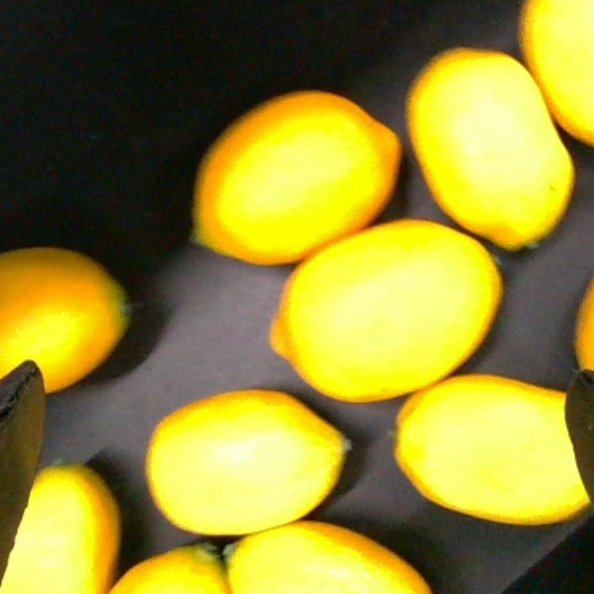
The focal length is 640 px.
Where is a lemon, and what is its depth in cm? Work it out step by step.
Location: (300, 171)
Opposite edges: (195, 225), (386, 127)
Size in the image = sqrt((386 - 195)**2 + (225 - 127)**2) = 215 px
Real size ~ 8.4 cm
Depth = focal length * real size / size in the image = 640 * 8.4 / 215 = 25.0 cm
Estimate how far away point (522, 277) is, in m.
0.247
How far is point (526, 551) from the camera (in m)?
0.238
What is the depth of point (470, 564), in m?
0.241
